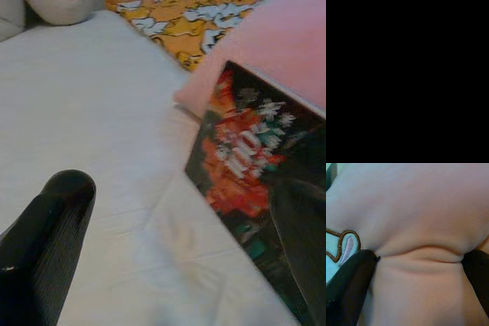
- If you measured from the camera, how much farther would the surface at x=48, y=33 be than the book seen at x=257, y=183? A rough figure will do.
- My estimate is 61 cm.
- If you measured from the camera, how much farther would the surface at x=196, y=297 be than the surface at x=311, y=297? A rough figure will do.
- My estimate is 16 cm.
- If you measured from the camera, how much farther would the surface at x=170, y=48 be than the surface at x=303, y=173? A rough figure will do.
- My estimate is 43 cm.
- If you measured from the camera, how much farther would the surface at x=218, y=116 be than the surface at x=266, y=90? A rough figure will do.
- My estimate is 5 cm.
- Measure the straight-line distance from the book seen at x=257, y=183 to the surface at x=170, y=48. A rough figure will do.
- The distance is about 50 cm.
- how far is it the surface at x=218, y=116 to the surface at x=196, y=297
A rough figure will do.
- Around 18 cm, point to point.
